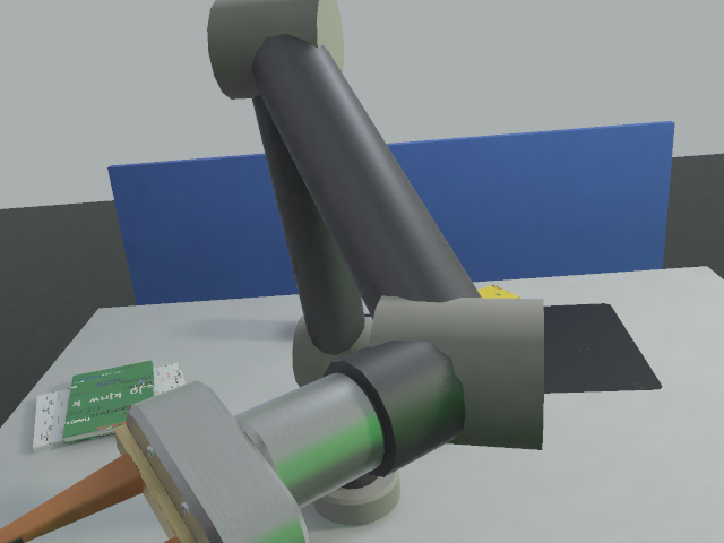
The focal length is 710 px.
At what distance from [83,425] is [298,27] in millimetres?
697

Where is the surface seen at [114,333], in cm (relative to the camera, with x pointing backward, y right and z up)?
(-130.4, -45.5, -11.3)

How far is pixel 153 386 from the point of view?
1.073 meters

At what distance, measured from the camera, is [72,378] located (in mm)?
1113

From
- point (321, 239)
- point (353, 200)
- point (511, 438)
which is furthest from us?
point (321, 239)

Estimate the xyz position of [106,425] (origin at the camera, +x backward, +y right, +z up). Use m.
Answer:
(-0.979, -0.353, -0.213)

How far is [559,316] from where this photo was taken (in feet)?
4.032

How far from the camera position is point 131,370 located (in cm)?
112.3

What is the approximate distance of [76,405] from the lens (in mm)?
1036

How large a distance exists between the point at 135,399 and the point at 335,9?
691mm

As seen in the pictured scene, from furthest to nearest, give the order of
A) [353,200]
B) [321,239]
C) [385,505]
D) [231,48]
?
1. [385,505]
2. [321,239]
3. [231,48]
4. [353,200]

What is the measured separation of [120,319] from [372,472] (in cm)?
110.8

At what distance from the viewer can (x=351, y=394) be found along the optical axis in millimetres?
330

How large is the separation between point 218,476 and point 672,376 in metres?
0.898

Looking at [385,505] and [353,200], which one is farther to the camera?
[385,505]

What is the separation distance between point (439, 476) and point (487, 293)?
481mm

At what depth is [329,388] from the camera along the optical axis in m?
0.332

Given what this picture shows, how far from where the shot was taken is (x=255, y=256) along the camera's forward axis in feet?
5.323

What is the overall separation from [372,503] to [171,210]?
39.10 inches

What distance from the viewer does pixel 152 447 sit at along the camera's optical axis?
0.298 metres

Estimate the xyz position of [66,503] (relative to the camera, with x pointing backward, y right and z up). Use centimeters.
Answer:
(-29.1, -12.2, -9.6)
